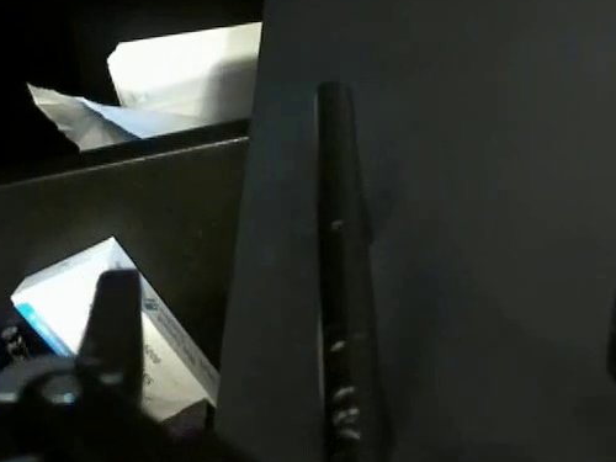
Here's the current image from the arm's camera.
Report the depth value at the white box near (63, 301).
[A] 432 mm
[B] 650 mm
A
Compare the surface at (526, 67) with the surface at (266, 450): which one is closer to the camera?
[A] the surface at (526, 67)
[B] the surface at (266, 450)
B
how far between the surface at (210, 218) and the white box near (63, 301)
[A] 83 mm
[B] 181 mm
A
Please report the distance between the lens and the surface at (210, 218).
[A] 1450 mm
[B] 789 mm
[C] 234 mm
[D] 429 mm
D
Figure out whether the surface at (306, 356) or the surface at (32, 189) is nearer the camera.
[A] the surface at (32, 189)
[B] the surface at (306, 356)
B
